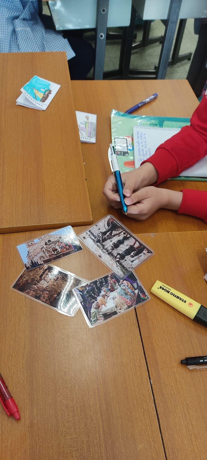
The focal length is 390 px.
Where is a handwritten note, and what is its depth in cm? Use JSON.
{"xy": [149, 141], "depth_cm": 88.3}
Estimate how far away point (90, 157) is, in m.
0.843
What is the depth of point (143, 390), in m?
0.547
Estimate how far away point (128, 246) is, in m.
0.674
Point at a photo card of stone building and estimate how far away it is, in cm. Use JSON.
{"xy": [48, 247], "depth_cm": 65.8}
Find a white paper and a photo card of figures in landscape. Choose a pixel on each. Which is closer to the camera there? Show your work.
White paper: at (37, 93), depth ≈ 85.3 cm
Photo card of figures in landscape: at (110, 297), depth ≈ 61.5 cm
Comparison: 61.5 < 85.3
Answer: photo card of figures in landscape
